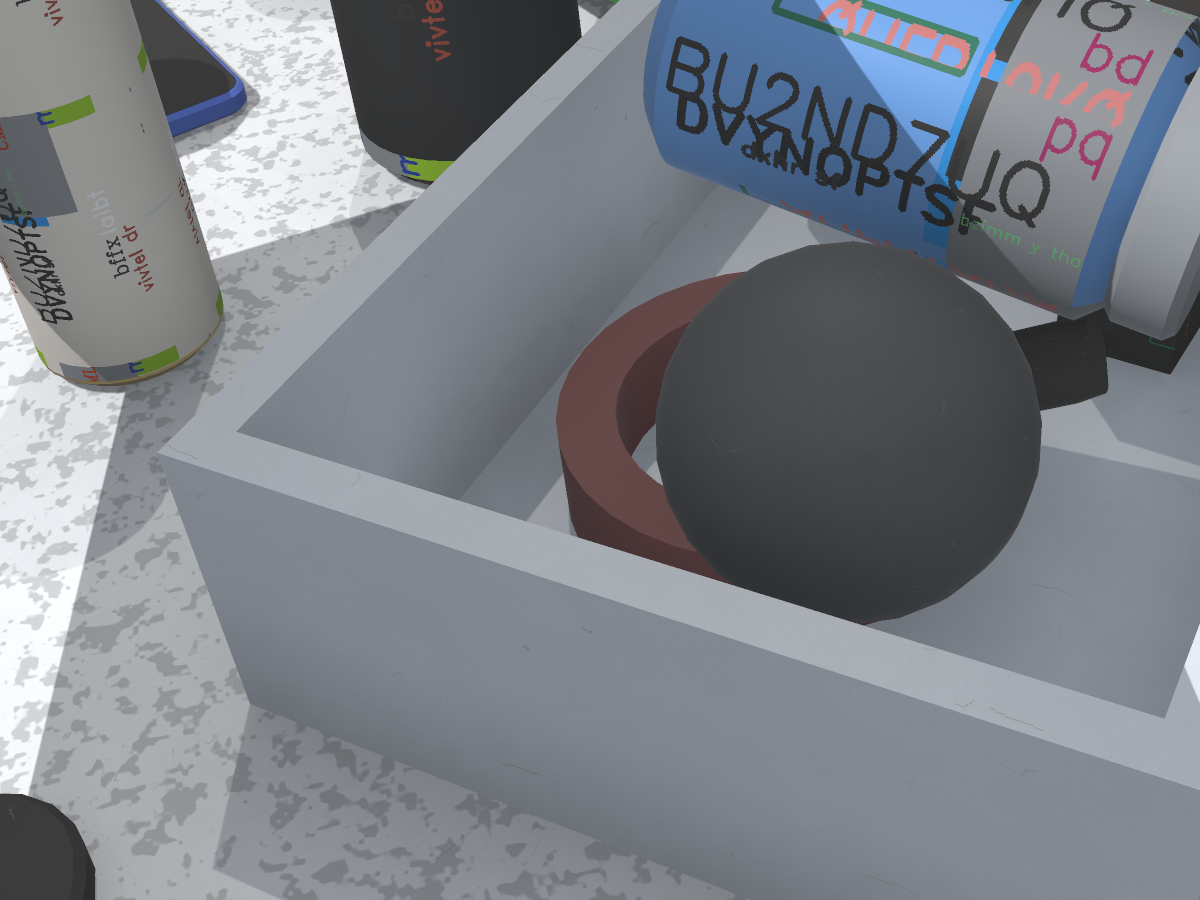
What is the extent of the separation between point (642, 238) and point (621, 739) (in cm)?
19.4

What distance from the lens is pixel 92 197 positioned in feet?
1.405

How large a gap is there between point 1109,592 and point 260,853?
0.621 feet

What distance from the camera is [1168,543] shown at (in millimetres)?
382

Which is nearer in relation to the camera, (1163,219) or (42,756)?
(1163,219)

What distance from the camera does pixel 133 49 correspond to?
42.4 centimetres

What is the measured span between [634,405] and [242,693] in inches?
4.55

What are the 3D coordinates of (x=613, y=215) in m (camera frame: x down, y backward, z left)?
(-0.062, -0.453, -0.004)

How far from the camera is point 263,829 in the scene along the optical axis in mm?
352

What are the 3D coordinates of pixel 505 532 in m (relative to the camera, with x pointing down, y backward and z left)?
(0.015, -0.302, 0.017)

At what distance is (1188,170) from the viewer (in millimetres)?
319

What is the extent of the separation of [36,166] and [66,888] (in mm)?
180

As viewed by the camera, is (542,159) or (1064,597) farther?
(542,159)

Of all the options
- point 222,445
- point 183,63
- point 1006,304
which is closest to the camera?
point 222,445

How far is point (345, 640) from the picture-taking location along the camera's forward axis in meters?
0.340

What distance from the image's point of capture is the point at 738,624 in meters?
0.280

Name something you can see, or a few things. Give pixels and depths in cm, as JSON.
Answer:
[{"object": "ball", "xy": [848, 431], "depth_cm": 29.3}]

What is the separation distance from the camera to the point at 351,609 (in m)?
0.331
